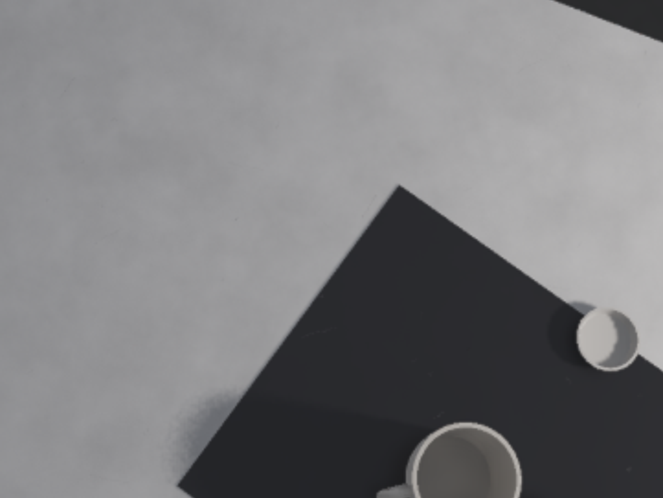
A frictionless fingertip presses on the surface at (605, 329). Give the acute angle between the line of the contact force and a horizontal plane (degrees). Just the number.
90
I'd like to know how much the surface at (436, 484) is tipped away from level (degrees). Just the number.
0
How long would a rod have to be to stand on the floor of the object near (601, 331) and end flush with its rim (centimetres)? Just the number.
1.3
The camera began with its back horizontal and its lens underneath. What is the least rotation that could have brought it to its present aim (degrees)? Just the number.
12
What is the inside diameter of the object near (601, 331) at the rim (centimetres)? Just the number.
5.5
